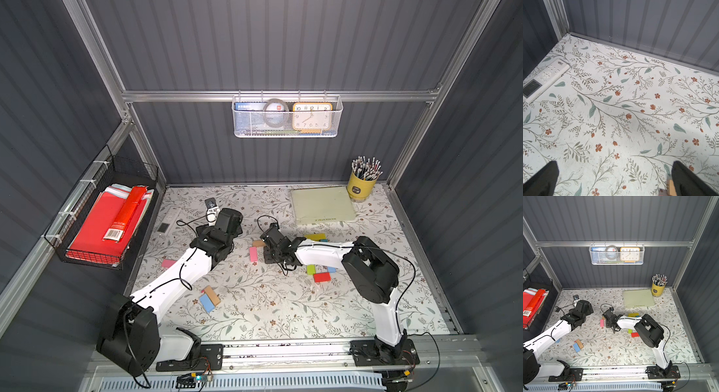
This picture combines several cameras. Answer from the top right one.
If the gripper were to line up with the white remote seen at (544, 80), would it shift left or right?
Left.
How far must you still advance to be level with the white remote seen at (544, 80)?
10.4 in.
